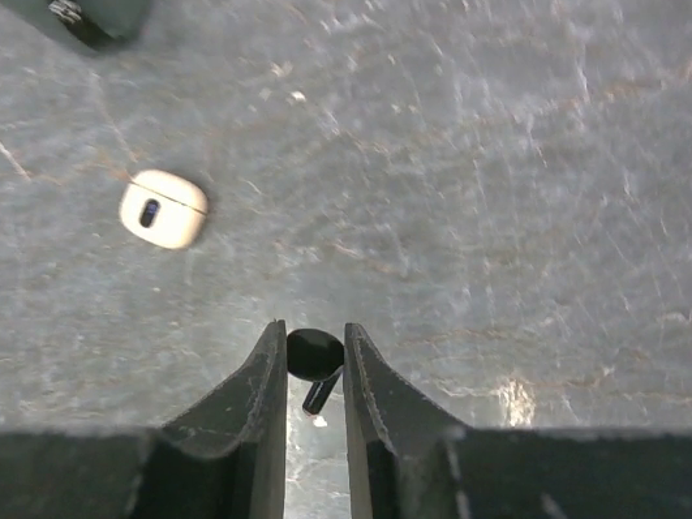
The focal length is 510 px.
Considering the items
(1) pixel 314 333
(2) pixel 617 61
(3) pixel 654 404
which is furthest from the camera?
(2) pixel 617 61

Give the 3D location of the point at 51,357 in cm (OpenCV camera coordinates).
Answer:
(-20.0, 6.7, 33.5)

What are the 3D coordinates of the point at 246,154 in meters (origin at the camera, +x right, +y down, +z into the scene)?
(-0.065, -0.068, 0.330)

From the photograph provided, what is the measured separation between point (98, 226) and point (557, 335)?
0.299 m

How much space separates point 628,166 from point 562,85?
5.9 cm

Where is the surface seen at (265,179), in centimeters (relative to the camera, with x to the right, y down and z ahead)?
(-5.2, -5.1, 32.5)

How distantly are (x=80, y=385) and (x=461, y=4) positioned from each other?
13.60 inches

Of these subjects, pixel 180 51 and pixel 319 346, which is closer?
pixel 319 346

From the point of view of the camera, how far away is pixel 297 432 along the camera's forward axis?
0.294 metres

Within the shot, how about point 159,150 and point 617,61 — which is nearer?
point 617,61

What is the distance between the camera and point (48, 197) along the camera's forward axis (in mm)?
357

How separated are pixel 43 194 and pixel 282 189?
0.183 m

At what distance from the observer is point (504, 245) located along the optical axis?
289mm

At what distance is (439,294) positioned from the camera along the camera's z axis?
0.955ft

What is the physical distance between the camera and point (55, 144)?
0.364 metres

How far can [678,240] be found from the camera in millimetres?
271

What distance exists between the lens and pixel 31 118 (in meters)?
0.372

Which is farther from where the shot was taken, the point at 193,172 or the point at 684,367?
the point at 193,172

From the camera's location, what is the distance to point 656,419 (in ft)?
0.852

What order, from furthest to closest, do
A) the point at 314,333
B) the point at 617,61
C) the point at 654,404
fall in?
the point at 617,61, the point at 654,404, the point at 314,333

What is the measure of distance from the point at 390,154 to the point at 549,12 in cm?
12.5

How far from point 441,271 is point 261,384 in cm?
20.9

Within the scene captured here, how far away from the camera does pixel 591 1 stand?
0.302m
